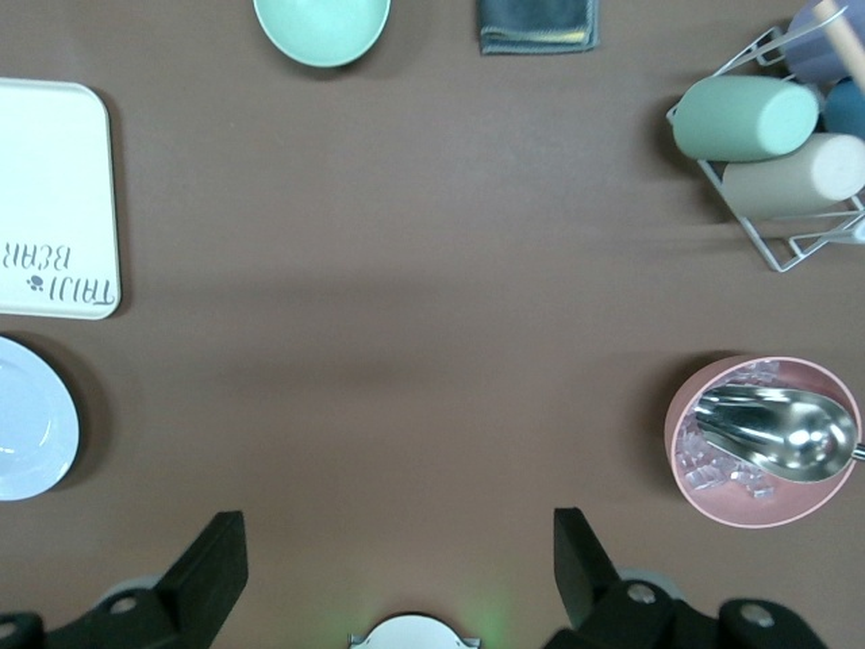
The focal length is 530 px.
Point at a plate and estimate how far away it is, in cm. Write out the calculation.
Pixel: (37, 409)
Edge pixels: (39, 358), (39, 494)
Apparent span = 494 - 358 = 136 px
Actual span: about 17.4 cm
Distance from the camera = focal length * actual span / apparent span = 530 * 17.4 / 136 = 67.8 cm
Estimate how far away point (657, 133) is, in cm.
56.8
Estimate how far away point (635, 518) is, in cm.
67.0
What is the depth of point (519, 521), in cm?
67.6
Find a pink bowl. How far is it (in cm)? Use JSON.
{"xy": [725, 503], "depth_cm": 59.4}
